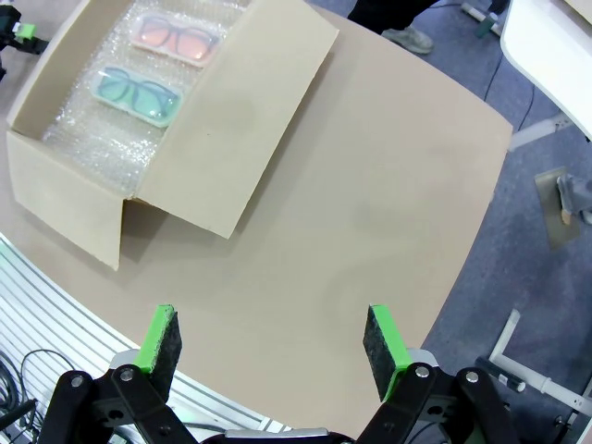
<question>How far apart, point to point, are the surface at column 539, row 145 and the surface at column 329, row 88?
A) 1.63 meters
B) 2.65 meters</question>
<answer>A</answer>
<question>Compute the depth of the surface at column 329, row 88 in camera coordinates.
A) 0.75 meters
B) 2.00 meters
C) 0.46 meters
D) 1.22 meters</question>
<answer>C</answer>
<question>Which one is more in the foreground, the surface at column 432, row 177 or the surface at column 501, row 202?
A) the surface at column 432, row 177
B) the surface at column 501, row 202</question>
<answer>A</answer>
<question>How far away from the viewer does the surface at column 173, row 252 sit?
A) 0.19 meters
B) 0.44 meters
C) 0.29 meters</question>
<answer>B</answer>
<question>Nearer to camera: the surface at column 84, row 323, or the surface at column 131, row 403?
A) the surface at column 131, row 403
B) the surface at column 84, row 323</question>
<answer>A</answer>
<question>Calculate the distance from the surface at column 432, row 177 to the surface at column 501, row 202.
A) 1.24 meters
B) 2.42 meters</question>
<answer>A</answer>
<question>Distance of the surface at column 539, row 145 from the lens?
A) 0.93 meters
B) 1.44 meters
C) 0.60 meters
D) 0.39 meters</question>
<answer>B</answer>
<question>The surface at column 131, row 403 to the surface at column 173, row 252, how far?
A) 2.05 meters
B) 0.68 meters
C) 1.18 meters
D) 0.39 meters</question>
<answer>D</answer>
